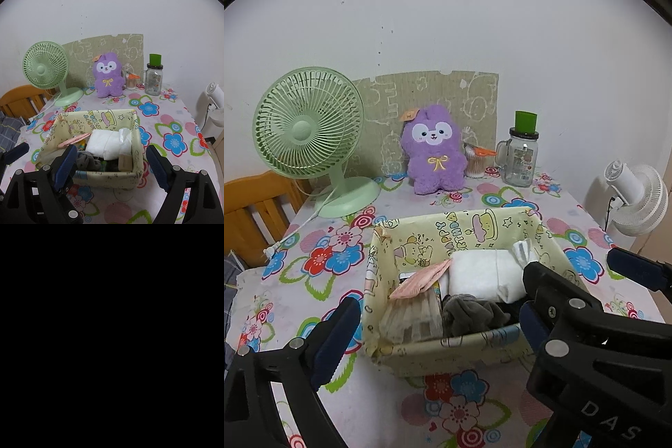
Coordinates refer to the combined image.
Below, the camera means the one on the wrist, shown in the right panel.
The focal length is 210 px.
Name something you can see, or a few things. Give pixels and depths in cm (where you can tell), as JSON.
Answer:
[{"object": "wooden bed headboard", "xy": [240, 214]}, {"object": "green cup", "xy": [526, 121], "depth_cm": 41.7}, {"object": "mint green desk fan", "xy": [309, 124], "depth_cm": 25.9}, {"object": "crumpled grey cloth", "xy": [470, 314], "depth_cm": 15.9}, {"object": "flowery tabletop", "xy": [305, 296], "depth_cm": 25.6}, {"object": "purple plush bunny", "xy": [434, 147], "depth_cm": 44.1}]

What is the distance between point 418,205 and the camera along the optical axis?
442 mm

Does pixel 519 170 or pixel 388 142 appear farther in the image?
pixel 388 142

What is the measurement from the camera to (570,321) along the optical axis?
6.2 cm

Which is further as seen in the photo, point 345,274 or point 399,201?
point 399,201

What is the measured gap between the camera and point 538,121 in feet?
1.778

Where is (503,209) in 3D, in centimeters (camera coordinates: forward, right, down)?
(25.3, 6.7, -1.8)

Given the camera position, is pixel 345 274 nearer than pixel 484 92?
Yes

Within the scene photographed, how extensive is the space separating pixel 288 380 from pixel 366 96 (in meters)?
0.563

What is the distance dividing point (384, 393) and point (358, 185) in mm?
448

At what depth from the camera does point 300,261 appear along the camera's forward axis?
1.029 feet

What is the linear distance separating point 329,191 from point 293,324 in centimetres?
33.4

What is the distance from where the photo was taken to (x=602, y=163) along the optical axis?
2.139 feet

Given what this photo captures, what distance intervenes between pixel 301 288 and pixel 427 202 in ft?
0.984

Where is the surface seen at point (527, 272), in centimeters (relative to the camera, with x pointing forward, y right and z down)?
(10.8, 4.4, 2.6)

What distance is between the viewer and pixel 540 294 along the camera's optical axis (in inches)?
3.36

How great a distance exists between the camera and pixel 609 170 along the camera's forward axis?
556mm

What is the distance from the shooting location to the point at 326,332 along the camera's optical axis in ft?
0.236
